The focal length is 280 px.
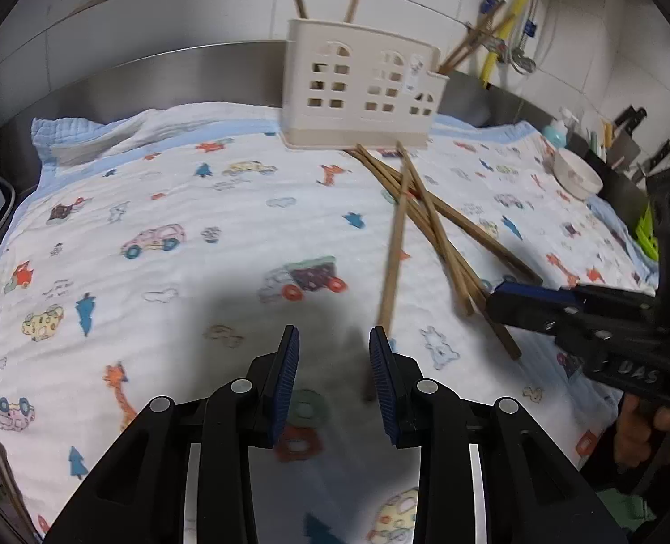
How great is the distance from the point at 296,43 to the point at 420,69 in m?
0.14

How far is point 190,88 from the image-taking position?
25.5 cm

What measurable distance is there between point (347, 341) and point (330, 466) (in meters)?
0.07

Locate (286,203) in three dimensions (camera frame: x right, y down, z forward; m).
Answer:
(-0.039, -0.054, 0.211)

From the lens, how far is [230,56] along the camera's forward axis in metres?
0.24

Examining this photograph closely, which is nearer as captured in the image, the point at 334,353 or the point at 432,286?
the point at 334,353

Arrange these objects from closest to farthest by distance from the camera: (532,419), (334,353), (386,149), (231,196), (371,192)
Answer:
(532,419) → (334,353) → (231,196) → (371,192) → (386,149)

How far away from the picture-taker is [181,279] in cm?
15.2

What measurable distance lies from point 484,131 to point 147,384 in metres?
0.67

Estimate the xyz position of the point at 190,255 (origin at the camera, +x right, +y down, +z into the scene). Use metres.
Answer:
(-0.096, -0.011, 0.165)

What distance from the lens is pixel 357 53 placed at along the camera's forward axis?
20.4cm

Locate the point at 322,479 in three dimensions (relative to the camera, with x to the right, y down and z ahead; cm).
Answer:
(-0.6, 9.3, 9.8)

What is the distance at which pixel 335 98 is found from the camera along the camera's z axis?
24.0 cm

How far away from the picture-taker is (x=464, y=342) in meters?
0.16

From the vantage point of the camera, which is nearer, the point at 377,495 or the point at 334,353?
the point at 377,495

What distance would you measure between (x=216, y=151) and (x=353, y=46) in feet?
0.58

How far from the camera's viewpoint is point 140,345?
12.1cm

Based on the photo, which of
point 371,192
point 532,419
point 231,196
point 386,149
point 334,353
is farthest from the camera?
point 386,149

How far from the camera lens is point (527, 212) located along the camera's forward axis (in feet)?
0.93

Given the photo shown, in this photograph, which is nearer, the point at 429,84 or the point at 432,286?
the point at 432,286

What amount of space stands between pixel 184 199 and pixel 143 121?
172 millimetres

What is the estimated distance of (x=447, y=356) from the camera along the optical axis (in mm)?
149

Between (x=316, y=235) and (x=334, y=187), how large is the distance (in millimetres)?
65
